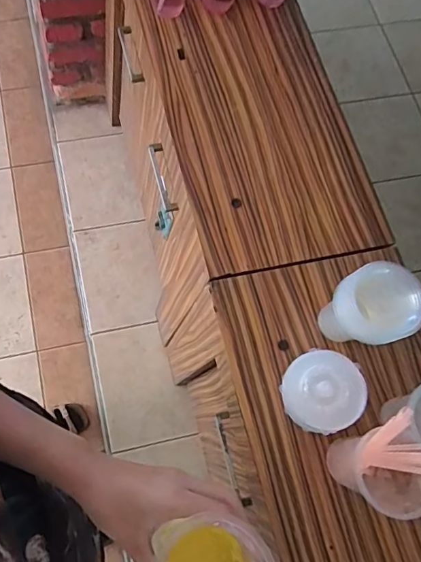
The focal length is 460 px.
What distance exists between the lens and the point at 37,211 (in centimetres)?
134.4

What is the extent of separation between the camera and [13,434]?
0.34 metres

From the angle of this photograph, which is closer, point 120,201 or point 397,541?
point 397,541

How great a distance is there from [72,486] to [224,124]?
58.9 centimetres

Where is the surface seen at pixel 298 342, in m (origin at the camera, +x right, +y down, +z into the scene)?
(0.119, 0.085, 0.671)

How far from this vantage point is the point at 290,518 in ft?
1.99

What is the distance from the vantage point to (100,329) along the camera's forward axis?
1197mm

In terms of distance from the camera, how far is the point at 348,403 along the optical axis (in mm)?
597

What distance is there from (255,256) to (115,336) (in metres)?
0.62

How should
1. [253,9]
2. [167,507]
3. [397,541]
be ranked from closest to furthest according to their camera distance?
[167,507] < [397,541] < [253,9]

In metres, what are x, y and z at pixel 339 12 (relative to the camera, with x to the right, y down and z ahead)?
(0.420, -0.894, 1.602)

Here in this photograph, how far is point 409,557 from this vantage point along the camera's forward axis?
0.62 m

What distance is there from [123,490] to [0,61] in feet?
4.99

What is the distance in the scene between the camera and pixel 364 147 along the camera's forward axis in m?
1.51

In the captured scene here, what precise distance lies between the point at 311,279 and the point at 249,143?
0.778 ft

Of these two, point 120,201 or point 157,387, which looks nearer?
point 157,387

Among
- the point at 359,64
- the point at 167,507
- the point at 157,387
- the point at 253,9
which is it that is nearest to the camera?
the point at 167,507

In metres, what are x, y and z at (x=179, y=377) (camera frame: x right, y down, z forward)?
(-0.080, 0.234, 1.129)

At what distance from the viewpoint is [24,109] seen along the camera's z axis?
4.620ft

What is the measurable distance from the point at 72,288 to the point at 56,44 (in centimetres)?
63.9

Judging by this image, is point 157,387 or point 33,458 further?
point 157,387

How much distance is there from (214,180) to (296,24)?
0.37 meters

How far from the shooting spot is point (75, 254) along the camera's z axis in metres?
1.24
